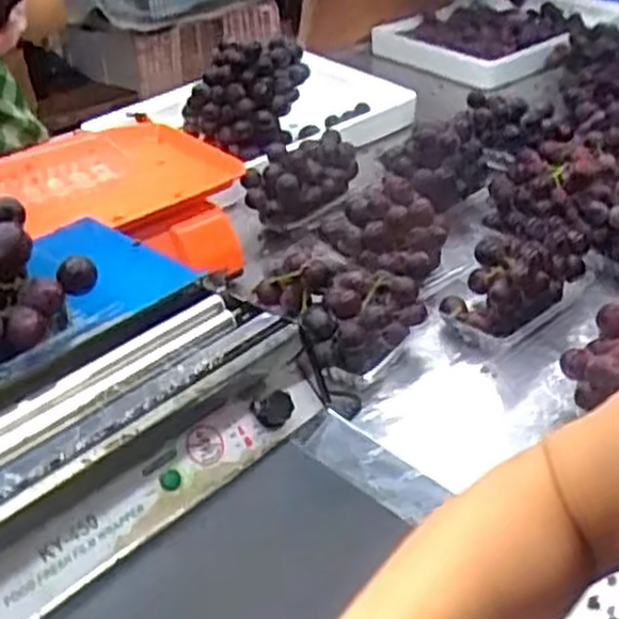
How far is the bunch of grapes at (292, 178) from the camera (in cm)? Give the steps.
Endpoints: (249, 208), (355, 146)
Actual size ≈ 15.0 cm
Size in pixels = √((355 - 249)² + (208 - 146)²) = 123 px
Focal length ≈ 850 px
Depth = focal length · actual size / size in pixels = 850 · 15.0 / 123 = 103.7 cm
